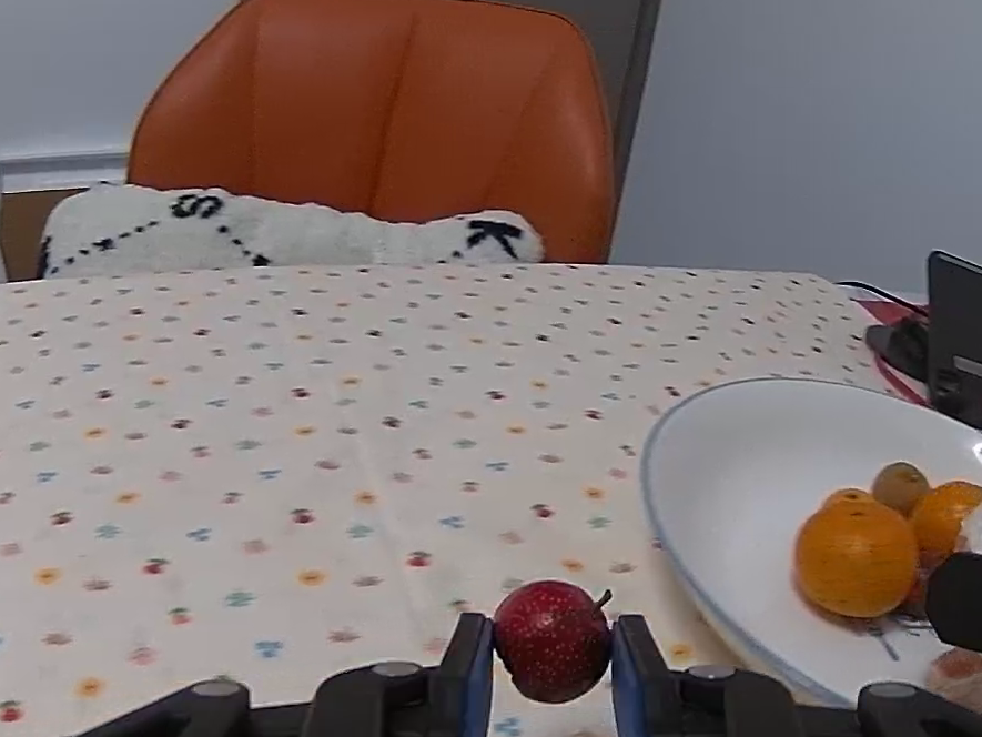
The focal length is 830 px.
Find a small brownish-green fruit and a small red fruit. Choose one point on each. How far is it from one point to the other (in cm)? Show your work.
Small brownish-green fruit: at (901, 484), depth ≈ 31.2 cm
Small red fruit: at (552, 642), depth ≈ 14.8 cm
Difference in the image plane ≈ 14.0 cm
Depth difference = 31.2 - 14.8 = 16.4 cm
Distance = √(difference in the image plane² + depth difference²) = √(14.0² + 16.4²) = 21.6 cm
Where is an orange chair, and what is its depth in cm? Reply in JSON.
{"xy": [388, 120], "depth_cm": 76.7}
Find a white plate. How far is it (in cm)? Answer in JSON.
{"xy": [743, 453], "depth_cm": 32.1}
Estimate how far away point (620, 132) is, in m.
1.779
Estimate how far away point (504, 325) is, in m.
0.443
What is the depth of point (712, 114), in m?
1.514
